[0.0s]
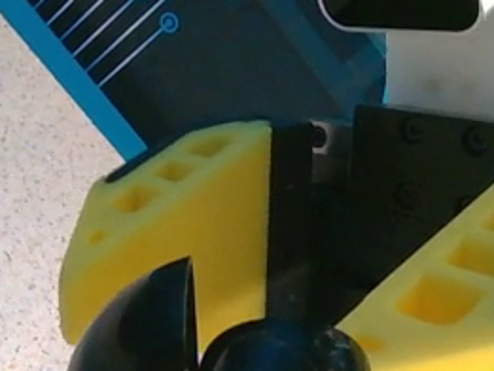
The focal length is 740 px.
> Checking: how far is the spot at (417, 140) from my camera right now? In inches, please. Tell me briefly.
Around 6.5 in.
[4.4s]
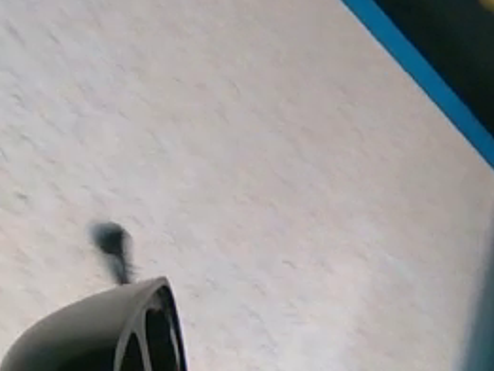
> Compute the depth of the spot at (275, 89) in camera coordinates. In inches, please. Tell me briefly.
Its depth is about 21.1 in.
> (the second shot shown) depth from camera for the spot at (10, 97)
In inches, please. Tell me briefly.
Its depth is about 15.3 in.
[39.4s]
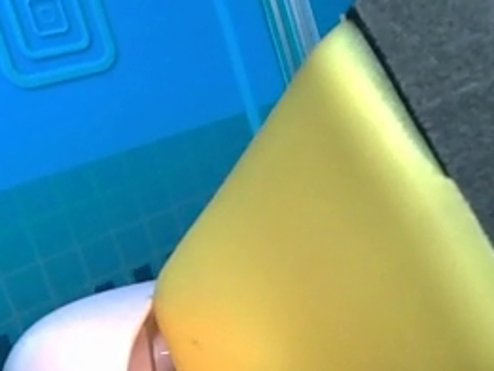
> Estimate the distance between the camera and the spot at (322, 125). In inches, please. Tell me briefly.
Around 2.4 in.
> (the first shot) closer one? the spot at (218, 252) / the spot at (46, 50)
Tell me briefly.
That would be the spot at (218, 252).
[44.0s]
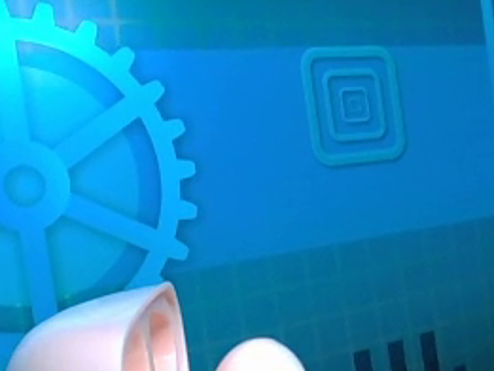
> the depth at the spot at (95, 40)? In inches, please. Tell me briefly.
About 24.2 in from the camera.
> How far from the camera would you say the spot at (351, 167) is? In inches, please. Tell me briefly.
The depth is 28.6 in.
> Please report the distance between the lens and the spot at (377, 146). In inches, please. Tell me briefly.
Roughly 29.3 in from the viewpoint.
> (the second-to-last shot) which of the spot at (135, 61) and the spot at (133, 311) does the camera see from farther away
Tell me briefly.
The spot at (135, 61) is more distant.
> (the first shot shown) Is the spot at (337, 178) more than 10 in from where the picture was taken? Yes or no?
no
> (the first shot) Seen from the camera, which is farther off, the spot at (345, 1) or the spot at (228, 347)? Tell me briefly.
The spot at (345, 1), by depth.
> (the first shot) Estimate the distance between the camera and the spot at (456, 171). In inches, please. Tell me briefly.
The depth is 6.3 in.
